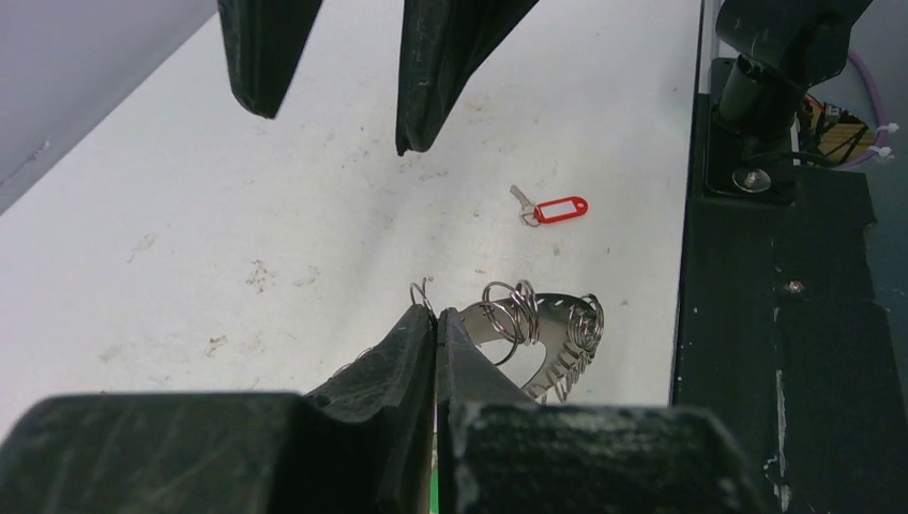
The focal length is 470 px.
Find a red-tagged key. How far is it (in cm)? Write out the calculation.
Location: (569, 208)
Endpoints: (534, 215), (586, 204)
Size in pixels = √((586 - 534)² + (215 - 204)²) = 53 px
True size ≈ 4.8 cm
Distance = focal length · true size / size in pixels = 470 · 4.8 / 53 = 42.6 cm
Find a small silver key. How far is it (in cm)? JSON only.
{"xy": [528, 208], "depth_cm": 42.3}
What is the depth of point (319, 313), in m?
0.390
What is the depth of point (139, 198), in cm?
50.4
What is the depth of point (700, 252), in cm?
37.4
